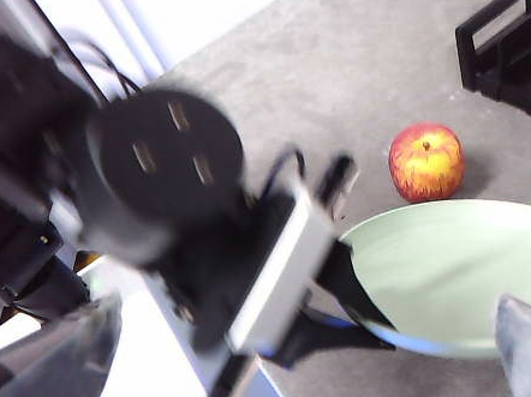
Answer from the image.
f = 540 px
> If this photo were flipped vertically, which side would the green plate seen at 483,259 be on, left or right?
right
> Seen from the camera, to align the gripper with the red apple, should I move the red apple left or right?
left
> To drag the green plate seen at 483,259 away from the centre of the photo, which way should it be pulled, left or right?
right
